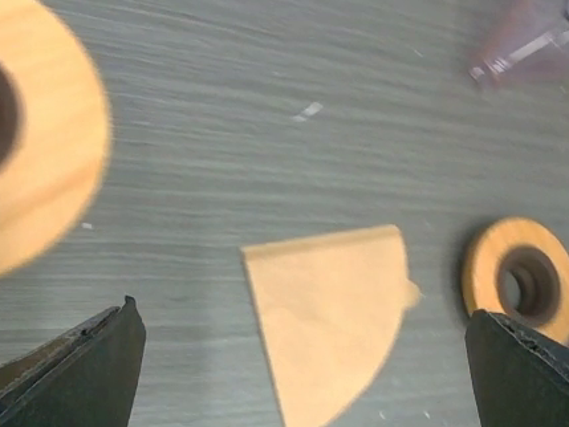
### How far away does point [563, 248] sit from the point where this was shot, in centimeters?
Somewhere near 41.7 cm.

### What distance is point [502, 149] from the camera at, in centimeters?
Roughly 45.0 cm.

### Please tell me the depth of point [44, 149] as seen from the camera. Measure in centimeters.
I'd say 21.1 cm.

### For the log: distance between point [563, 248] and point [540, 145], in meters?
It's about 0.098 m.

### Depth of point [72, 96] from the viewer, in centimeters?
22.0 cm, roughly.

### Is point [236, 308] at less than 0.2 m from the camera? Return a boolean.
False

